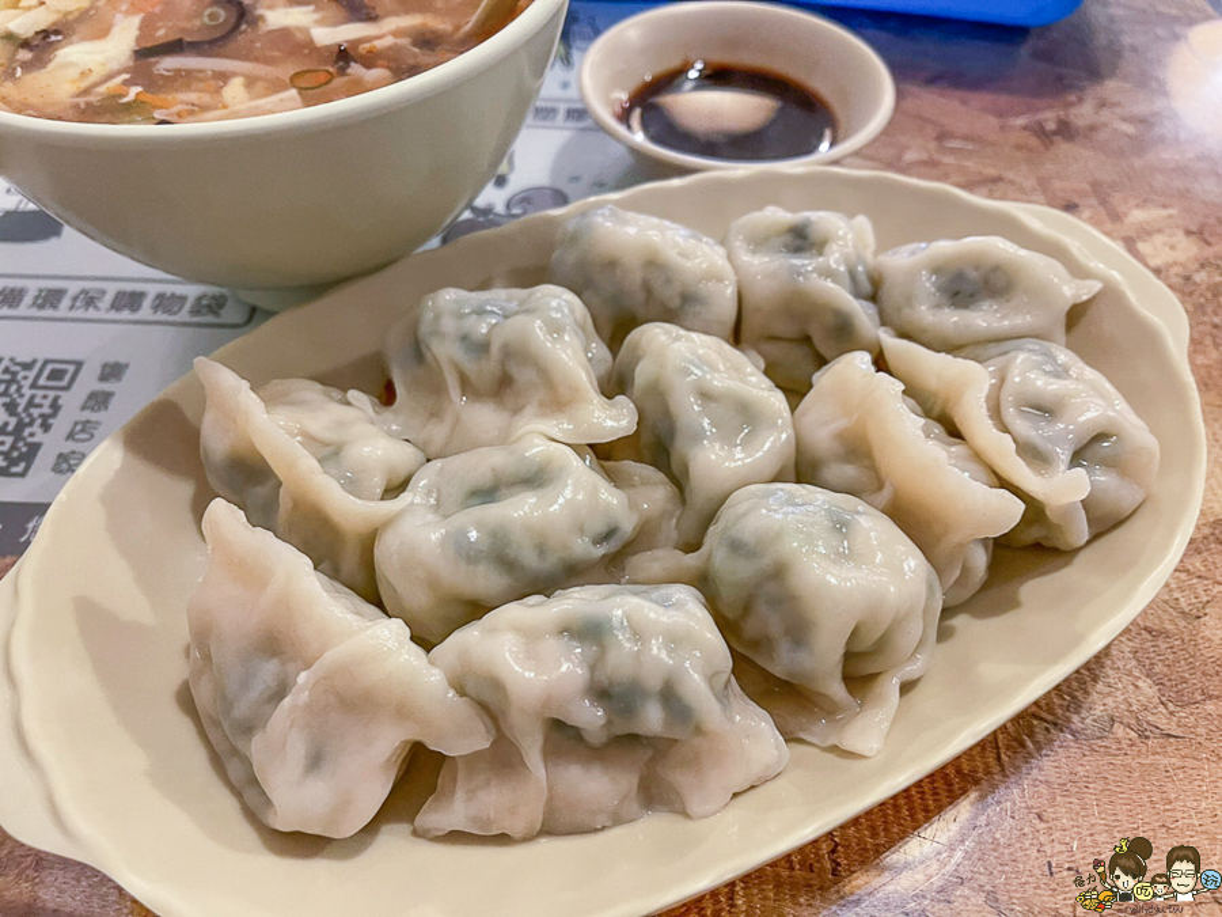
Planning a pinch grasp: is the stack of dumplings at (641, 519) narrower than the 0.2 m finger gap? yes
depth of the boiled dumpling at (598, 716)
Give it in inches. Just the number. 9.5
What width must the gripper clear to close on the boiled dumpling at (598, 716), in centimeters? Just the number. 4.4
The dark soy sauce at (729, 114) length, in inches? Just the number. 2.7
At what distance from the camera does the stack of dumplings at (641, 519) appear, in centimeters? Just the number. 27.8
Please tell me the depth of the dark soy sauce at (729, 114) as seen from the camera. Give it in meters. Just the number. 0.411
